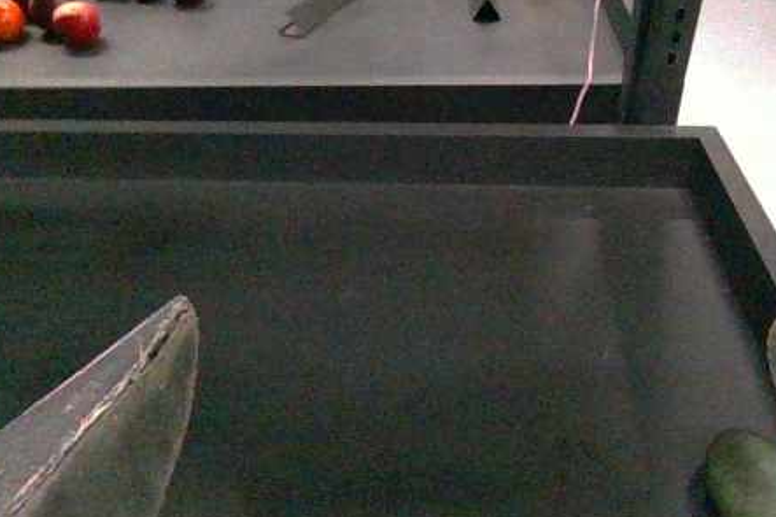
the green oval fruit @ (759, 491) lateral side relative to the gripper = right
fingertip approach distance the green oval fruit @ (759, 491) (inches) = 8
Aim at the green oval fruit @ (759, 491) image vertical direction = down
